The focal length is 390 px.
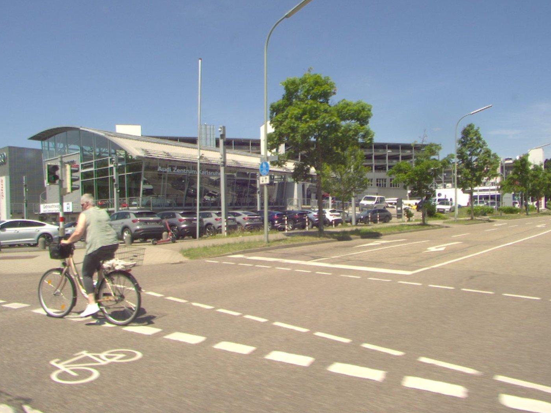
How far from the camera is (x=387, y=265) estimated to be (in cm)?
1094

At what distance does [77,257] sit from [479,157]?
41.0 m

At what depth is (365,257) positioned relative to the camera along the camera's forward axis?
1257cm

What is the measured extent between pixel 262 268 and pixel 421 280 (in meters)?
4.09

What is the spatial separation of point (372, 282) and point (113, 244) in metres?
5.42

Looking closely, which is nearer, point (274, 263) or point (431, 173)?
point (274, 263)

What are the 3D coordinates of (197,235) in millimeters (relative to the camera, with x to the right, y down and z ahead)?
(-4373, 1548, 21657)

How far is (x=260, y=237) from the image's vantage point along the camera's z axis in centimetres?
1983

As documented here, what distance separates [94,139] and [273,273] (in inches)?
1508

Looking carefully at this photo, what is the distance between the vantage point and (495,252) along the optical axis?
13889 millimetres

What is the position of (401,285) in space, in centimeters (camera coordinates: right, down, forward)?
(260, 156, 801)

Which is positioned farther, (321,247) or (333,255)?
(321,247)

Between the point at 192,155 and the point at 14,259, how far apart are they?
101 ft

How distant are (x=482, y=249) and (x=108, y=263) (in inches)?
551

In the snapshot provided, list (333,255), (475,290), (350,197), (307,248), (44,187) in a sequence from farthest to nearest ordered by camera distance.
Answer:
1. (44,187)
2. (350,197)
3. (307,248)
4. (333,255)
5. (475,290)

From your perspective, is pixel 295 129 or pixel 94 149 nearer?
pixel 295 129

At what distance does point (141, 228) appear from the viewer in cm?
1829

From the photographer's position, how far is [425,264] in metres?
11.1

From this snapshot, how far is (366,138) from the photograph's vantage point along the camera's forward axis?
1809cm

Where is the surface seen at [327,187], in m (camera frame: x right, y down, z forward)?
(4.01, -1.40, 29.68)

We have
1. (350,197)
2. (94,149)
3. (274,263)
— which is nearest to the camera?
(274,263)

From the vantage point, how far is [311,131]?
16608 mm

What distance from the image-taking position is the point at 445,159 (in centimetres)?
2750
